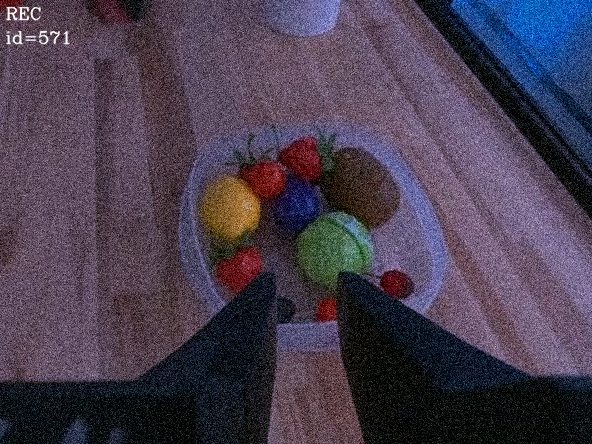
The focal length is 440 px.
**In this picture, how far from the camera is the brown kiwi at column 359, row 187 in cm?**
The camera is 31.4 cm from the brown kiwi at column 359, row 187.

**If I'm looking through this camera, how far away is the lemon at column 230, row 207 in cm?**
About 30.2 cm.

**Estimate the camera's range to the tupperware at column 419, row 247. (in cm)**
Maybe 35.2 cm.

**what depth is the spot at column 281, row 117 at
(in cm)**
About 42.4 cm from the camera.

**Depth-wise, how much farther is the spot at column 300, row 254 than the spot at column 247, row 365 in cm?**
24.1 cm behind.

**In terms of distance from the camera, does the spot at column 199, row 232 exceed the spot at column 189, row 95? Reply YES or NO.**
NO

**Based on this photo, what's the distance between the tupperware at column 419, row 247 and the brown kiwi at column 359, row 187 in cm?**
~7.9 cm

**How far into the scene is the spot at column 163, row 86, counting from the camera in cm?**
It's about 43.0 cm away.

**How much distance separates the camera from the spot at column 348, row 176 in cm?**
It's about 31.8 cm away.

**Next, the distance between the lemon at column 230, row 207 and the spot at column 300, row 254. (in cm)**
Around 5.8 cm, point to point.

